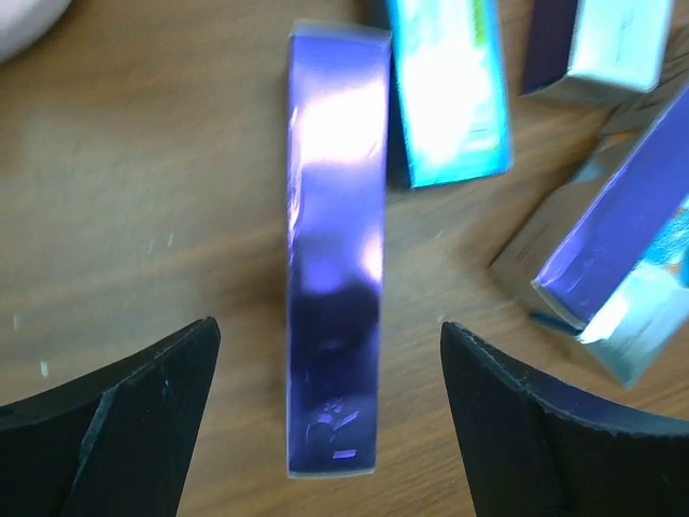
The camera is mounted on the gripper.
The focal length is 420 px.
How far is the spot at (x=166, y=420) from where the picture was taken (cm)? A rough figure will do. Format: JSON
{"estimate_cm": 11}
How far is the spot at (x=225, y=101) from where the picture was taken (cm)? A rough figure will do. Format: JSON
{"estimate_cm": 20}
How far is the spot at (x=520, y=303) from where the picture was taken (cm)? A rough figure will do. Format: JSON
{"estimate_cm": 24}
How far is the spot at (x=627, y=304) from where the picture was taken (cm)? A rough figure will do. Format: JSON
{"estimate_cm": 21}
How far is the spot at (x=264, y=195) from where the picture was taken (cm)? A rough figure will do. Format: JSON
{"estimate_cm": 21}
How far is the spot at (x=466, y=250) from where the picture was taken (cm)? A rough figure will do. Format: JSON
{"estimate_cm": 24}
